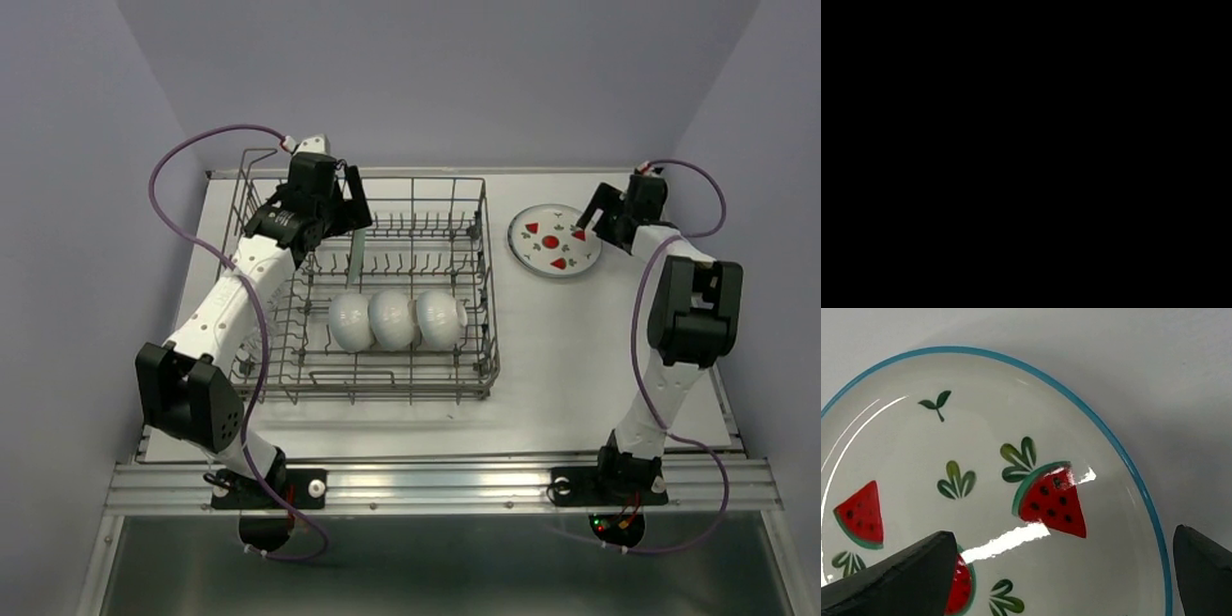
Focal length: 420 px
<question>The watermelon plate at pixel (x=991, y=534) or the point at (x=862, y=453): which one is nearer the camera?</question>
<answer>The watermelon plate at pixel (x=991, y=534) is nearer.</answer>
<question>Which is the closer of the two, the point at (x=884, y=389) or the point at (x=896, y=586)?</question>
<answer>The point at (x=896, y=586) is closer to the camera.</answer>
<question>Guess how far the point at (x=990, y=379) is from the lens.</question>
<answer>0.190 m or so.</answer>
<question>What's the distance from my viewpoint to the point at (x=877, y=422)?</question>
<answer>It's 0.218 m away.</answer>
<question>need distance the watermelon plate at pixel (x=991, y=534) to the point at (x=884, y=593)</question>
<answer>Just about 0.098 m.</answer>
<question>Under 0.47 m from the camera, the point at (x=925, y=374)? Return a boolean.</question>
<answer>true</answer>
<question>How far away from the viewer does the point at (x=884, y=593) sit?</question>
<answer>About 0.098 m from the camera.</answer>
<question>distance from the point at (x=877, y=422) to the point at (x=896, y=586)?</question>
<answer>~0.131 m</answer>
